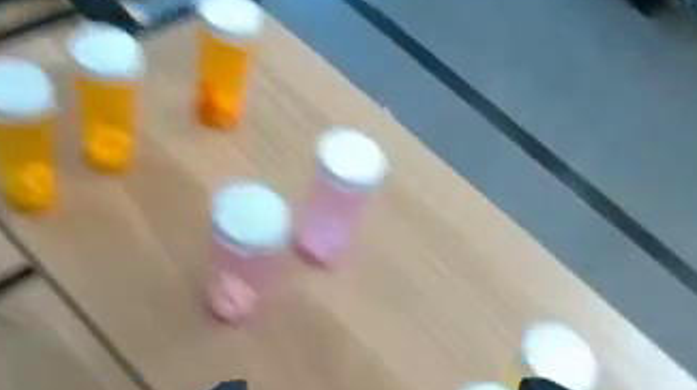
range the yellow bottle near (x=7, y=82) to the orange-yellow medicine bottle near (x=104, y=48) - 1.6in
